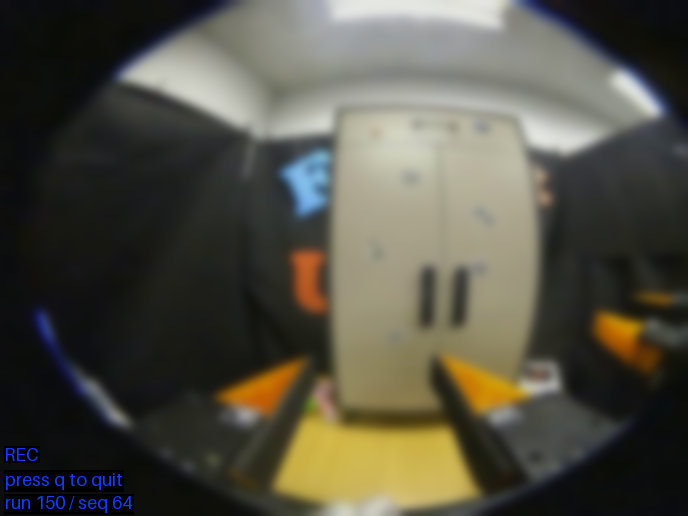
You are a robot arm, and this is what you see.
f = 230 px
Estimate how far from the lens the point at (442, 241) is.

46 cm.

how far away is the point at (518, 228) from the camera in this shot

41 cm.

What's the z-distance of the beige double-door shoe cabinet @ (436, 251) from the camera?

46 cm.

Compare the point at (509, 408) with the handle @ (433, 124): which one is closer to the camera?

The point at (509, 408).

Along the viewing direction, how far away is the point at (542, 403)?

5 cm.

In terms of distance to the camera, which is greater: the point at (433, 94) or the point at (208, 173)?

The point at (433, 94).

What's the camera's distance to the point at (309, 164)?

101 cm.

